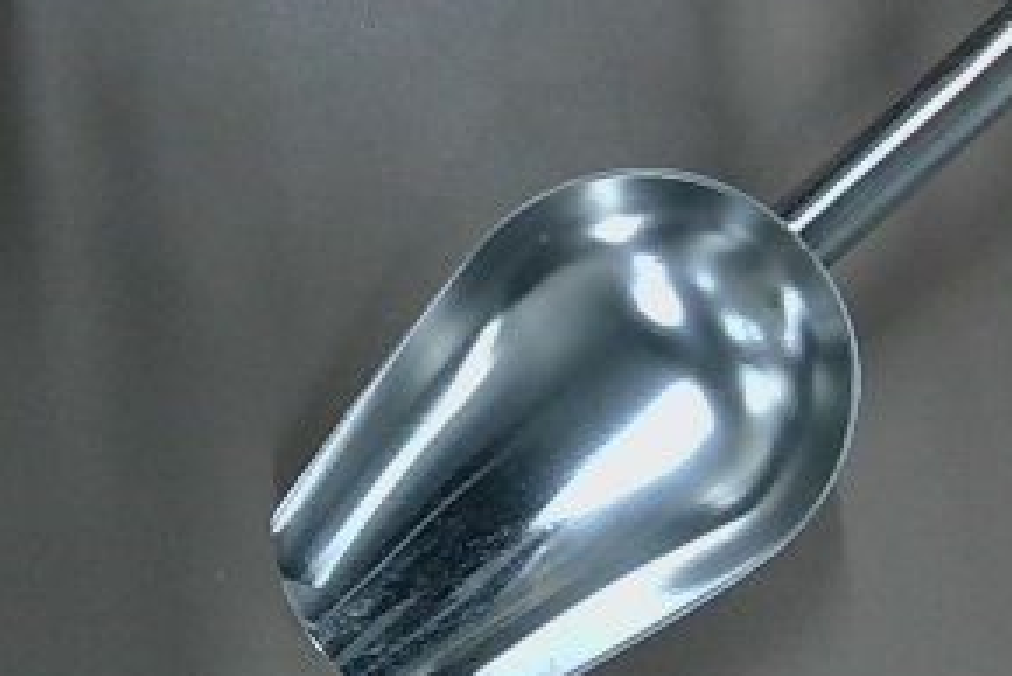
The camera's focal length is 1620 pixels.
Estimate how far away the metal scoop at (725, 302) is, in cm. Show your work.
Real span ≈ 8.1 cm
Endpoints: (637, 169), (839, 472)
Span in pixels = √((839 - 637)² + (472 - 169)²) = 364 px
Depth = focal length · real span / span in pixels = 1620 · 8.1 / 364 = 36.0 cm
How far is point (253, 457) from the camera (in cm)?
40.5
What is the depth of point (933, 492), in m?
0.396
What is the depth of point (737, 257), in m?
0.364
